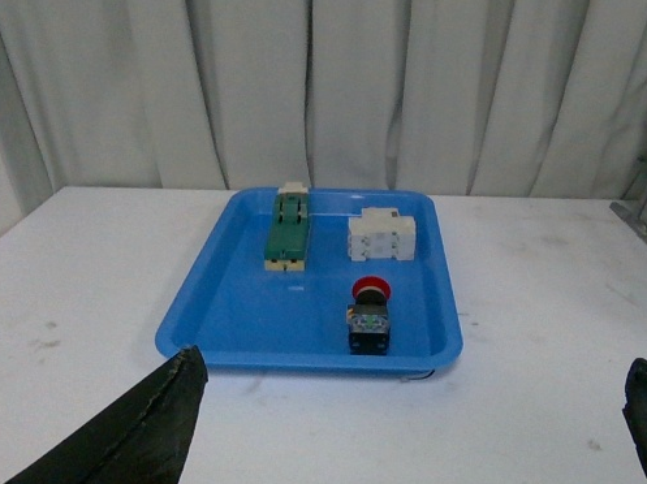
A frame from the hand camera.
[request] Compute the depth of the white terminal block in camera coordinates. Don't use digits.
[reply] fifty-eight centimetres
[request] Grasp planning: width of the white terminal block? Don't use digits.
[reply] eight centimetres
